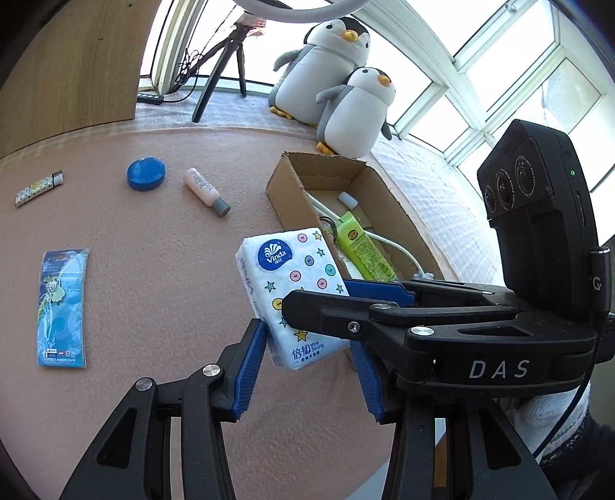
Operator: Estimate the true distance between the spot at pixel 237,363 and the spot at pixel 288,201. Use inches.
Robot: 8.3
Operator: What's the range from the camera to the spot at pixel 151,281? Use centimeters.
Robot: 17.9
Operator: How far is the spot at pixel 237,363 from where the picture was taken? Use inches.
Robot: 3.1
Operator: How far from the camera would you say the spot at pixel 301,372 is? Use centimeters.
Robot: 20.6
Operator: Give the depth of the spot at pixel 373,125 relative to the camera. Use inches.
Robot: 15.5
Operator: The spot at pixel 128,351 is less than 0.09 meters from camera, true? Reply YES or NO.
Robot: NO
